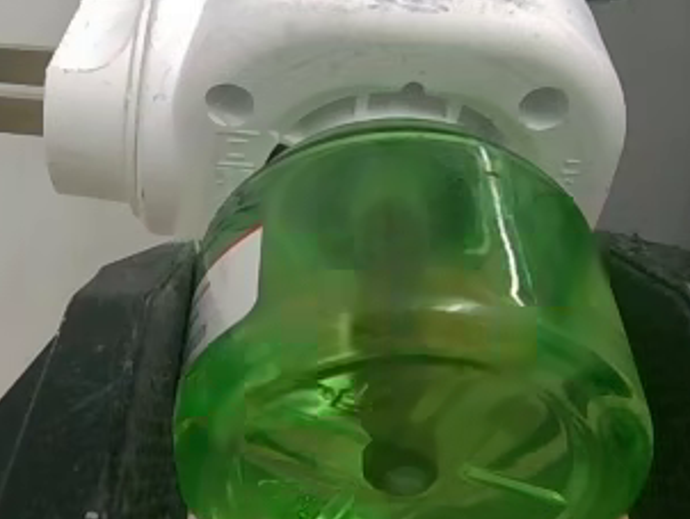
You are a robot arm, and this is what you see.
pixel (405, 426) distance from lens - 73 mm
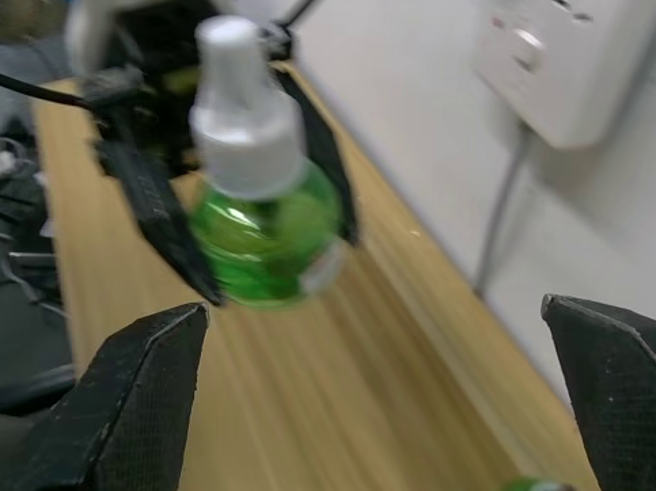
pixel (332, 141) distance from lens - 201 mm
